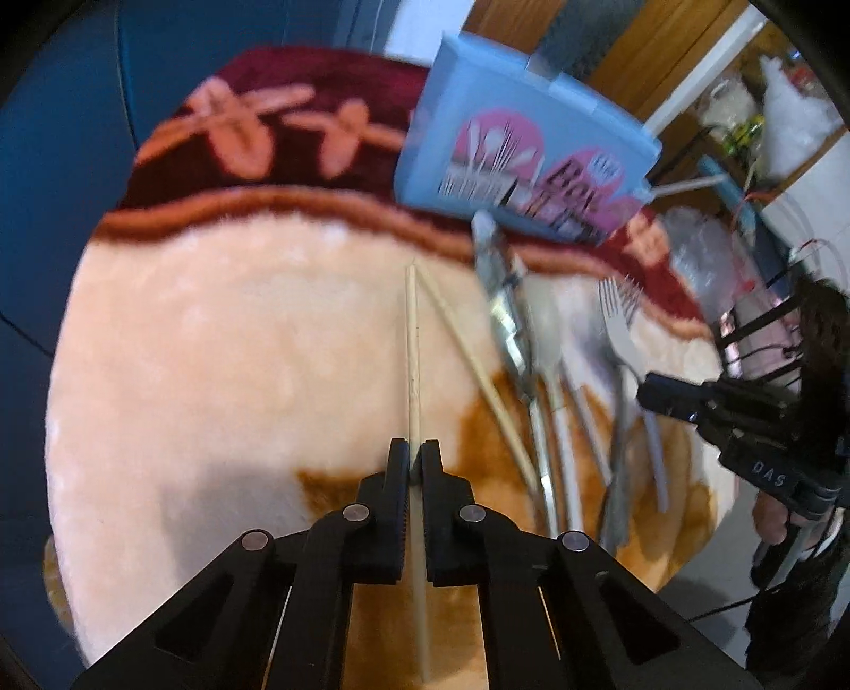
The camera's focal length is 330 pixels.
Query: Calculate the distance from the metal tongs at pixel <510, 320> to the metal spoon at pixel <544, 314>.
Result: 2.2 cm.
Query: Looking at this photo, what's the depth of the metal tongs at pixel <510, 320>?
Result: 16.5 cm.
